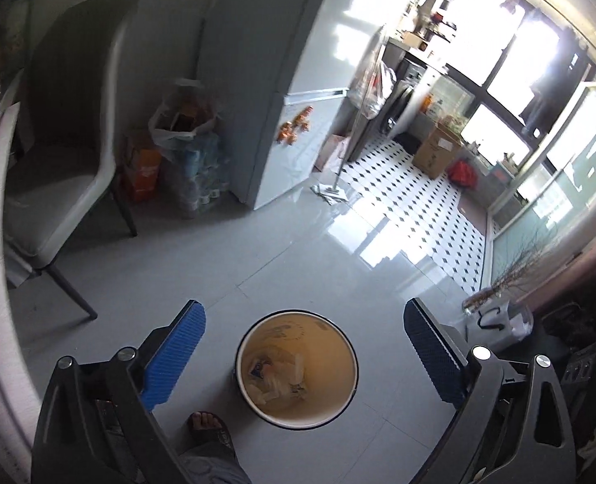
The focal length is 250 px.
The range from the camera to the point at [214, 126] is 37.7 inches.
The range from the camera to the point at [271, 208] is 47.5 inches.
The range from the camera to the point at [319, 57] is 26.1 inches.
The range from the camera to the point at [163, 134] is 28.8 inches.
